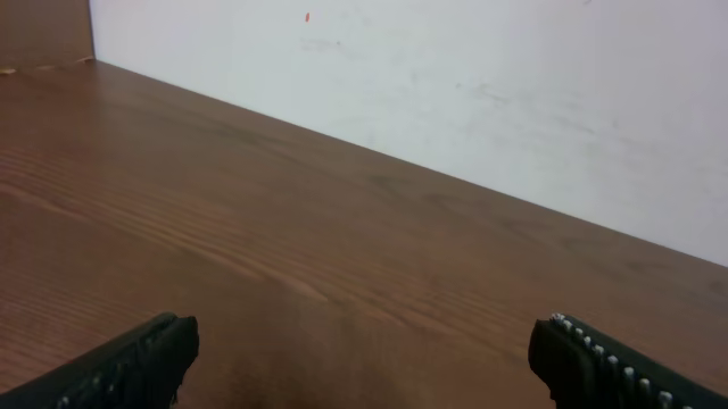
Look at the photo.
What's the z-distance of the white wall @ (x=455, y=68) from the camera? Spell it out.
five hundred forty-eight millimetres

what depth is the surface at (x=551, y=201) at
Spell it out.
six hundred eighteen millimetres

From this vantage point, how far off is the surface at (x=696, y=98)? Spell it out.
five hundred eleven millimetres

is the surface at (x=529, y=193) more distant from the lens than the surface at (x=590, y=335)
yes

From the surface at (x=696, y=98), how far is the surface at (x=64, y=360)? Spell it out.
seven hundred forty-nine millimetres

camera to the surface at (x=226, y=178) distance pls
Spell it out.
four hundred forty-two millimetres

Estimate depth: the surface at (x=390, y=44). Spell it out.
five hundred forty-eight millimetres

